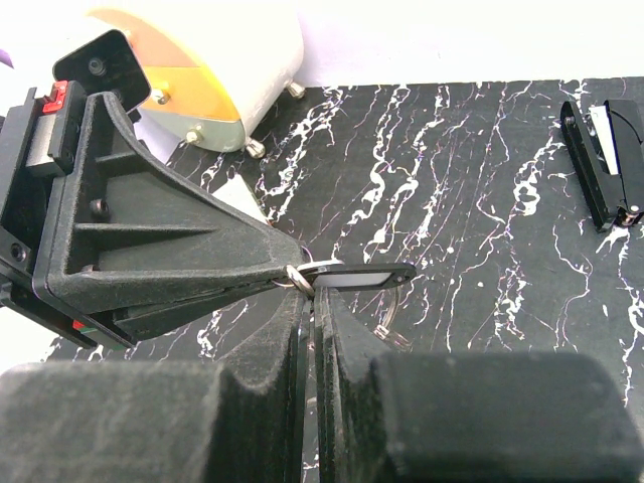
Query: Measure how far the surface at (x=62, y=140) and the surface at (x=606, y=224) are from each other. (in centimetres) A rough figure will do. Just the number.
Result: 42
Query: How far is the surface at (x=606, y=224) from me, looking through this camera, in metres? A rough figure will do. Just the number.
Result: 0.36
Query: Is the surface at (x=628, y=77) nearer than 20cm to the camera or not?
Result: nope
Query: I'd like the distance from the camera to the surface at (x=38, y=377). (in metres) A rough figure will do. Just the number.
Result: 0.03
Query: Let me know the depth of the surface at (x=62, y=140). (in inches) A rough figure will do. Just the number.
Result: 6
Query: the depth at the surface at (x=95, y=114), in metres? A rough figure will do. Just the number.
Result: 0.17
